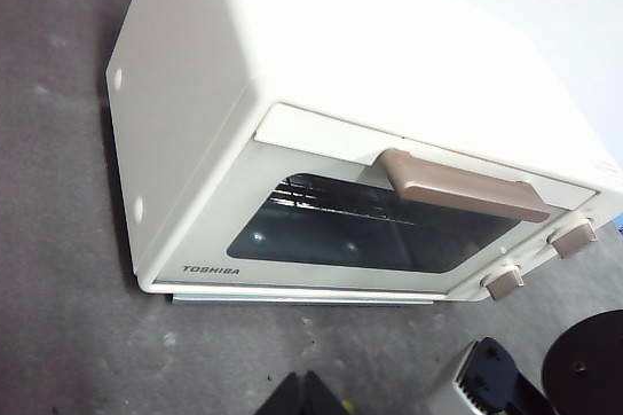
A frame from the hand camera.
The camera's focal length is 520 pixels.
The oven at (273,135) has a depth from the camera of 0.243 m.
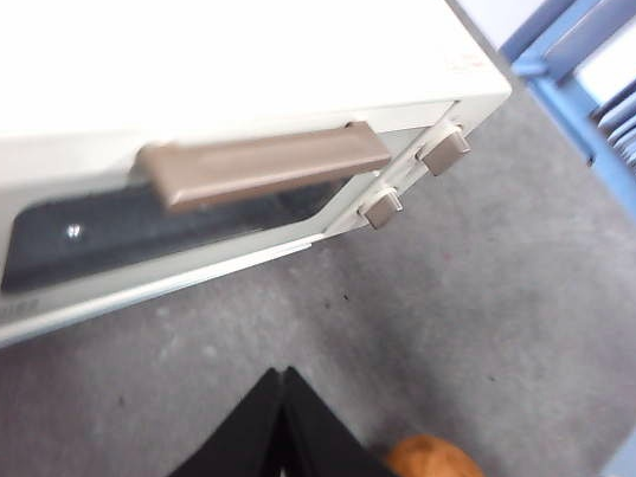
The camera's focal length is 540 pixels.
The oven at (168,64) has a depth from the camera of 0.218 m.
